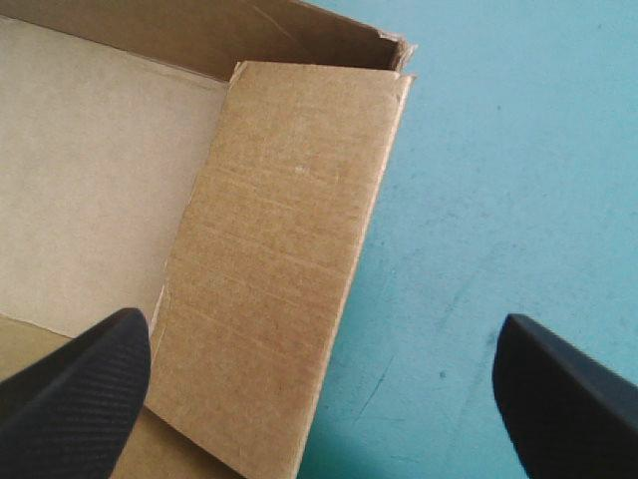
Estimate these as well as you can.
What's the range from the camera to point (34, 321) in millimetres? 297 mm.
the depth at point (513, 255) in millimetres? 308 mm.
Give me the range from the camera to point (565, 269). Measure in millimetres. 308 mm.
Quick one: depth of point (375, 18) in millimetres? 322 mm.
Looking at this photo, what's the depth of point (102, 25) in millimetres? 283 mm.
